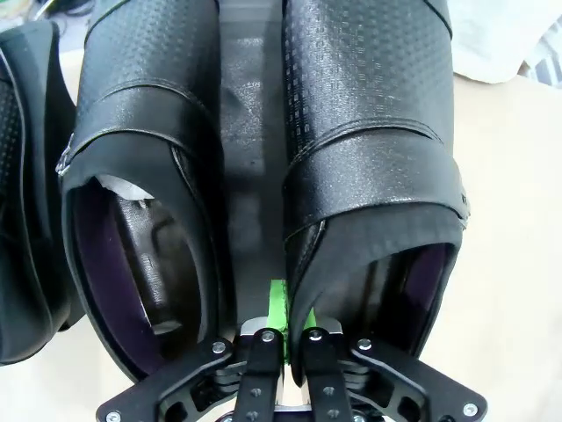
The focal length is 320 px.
Camera distance of point (x=359, y=339), in cm? Number only. 10.4
camera to point (x=456, y=337) distance pls
[cm] Number only. 28.5
What distance is point (x=142, y=80) from the camera at, in cm? Number only. 11.4
How far off is point (x=534, y=279) from point (x=435, y=192), in cm? Number only. 34.1
Depth estimate for point (x=432, y=340), please. [cm] Number only. 28.4
Please report the distance between the lens and point (x=435, y=192). [cm] Number only. 9.0
How far is point (x=534, y=279) from where the picture was taken, in cm? Number only. 29.1
From the camera, how far is point (x=363, y=21), in cm? Number only. 9.8
